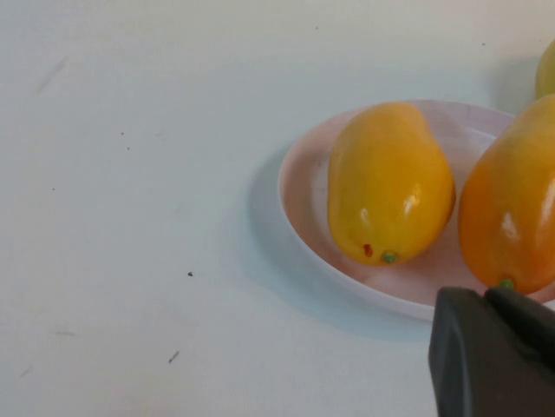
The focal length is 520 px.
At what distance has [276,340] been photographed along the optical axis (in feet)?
0.83

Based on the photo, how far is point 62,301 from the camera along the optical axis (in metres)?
0.28

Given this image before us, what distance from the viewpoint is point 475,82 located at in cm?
42.8

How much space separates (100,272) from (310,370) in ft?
0.43

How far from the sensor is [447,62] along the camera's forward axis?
45.4 cm

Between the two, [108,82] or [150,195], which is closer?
[150,195]

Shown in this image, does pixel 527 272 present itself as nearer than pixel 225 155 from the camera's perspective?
Yes

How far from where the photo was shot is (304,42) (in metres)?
0.50

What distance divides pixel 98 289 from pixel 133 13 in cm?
39.1

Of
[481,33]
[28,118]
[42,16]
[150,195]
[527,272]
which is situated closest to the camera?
[527,272]

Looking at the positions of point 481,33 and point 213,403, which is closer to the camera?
point 213,403

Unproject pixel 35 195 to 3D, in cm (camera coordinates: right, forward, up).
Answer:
(-15.6, 34.6, 1.3)

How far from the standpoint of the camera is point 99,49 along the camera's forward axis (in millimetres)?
507

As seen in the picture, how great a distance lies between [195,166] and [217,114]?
6.7 cm

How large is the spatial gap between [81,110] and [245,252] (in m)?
0.21

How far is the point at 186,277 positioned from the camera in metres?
0.29

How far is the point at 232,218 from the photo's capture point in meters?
0.32

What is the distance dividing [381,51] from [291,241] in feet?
0.83

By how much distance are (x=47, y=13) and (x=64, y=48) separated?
0.10 m

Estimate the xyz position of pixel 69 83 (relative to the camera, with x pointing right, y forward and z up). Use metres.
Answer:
(-0.178, 0.459, 0.114)

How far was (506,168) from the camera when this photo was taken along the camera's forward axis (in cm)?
23.9

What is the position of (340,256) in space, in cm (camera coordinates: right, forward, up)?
(3.6, 28.7, -2.3)

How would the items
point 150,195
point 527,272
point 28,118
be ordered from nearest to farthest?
point 527,272
point 150,195
point 28,118
